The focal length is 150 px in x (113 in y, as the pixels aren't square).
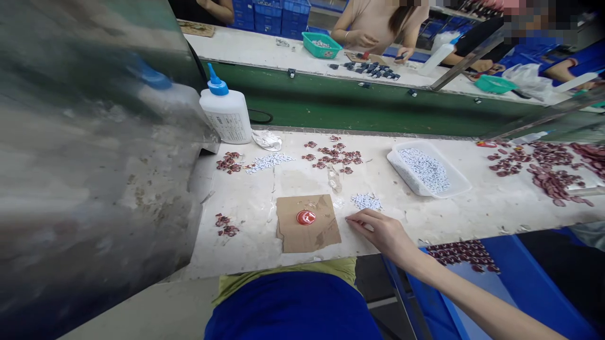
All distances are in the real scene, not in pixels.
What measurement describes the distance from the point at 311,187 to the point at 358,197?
4.81 inches

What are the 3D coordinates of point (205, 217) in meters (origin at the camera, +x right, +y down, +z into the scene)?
(-0.183, 0.121, 0.286)

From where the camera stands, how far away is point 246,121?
0.309 meters

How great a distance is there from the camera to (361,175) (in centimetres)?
40.4

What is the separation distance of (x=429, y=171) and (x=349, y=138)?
25.8cm

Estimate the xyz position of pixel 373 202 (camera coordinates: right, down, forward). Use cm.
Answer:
(18.4, 10.3, 36.2)

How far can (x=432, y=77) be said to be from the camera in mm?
823

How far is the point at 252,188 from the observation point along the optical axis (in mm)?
330

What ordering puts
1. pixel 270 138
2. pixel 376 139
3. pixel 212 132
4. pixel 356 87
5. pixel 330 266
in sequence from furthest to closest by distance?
pixel 356 87 → pixel 376 139 → pixel 330 266 → pixel 270 138 → pixel 212 132

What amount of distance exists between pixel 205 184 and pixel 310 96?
0.523 metres

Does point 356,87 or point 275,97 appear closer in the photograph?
point 275,97

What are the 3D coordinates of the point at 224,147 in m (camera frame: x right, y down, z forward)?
(-0.188, -0.078, 0.369)

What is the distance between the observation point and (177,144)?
0.642 ft

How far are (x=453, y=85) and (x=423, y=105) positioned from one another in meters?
0.392

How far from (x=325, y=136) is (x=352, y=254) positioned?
0.389 m

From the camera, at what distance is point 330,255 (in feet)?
0.951

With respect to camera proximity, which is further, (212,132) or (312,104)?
(312,104)

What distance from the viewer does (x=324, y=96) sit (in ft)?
1.855

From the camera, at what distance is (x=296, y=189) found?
34.9 centimetres

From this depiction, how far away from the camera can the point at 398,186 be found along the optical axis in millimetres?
409

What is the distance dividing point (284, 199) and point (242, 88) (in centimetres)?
50.3

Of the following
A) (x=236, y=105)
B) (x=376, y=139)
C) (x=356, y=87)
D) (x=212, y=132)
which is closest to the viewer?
(x=236, y=105)
